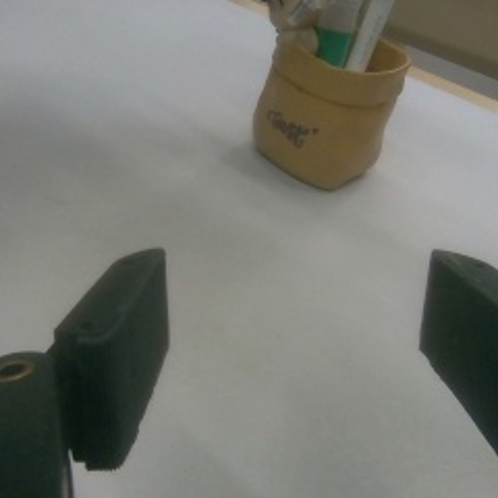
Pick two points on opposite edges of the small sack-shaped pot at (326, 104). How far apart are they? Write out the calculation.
Physical size ~ 7.5 cm
Edges: (266, 85), (384, 124)
Apparent size = sqrt((384 - 266)**2 + (124 - 85)**2) = 124 px
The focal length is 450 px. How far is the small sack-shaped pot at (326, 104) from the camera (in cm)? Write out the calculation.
Depth = focal length * physical size / apparent size = 450 * 7.5 / 124 = 27.2 cm
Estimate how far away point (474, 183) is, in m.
0.322
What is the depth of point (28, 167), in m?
0.262
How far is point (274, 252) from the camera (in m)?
0.240
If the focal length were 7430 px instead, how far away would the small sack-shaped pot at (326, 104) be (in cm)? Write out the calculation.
Depth = focal length * physical size / apparent size = 7430 * 7.5 / 124 = 449.4 cm
